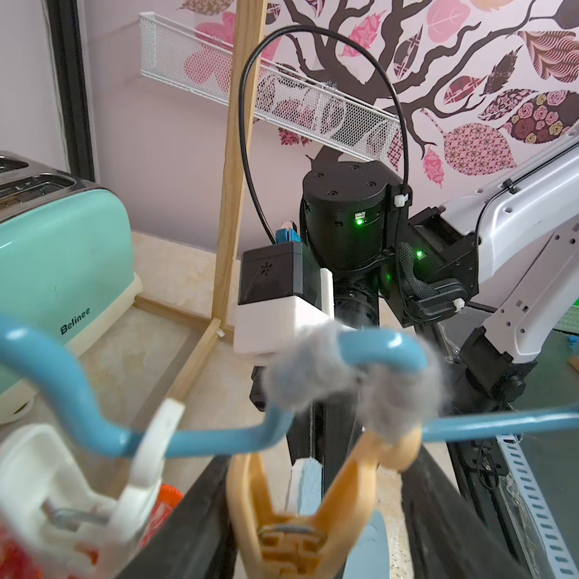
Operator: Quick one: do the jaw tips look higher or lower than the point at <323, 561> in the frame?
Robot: In the frame, the jaw tips appear higher than the point at <323, 561>.
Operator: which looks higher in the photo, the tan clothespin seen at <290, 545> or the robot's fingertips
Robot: In the photo, the robot's fingertips appear higher than the tan clothespin seen at <290, 545>.
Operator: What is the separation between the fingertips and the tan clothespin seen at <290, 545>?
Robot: About 2.2 centimetres from the tan clothespin seen at <290, 545>.
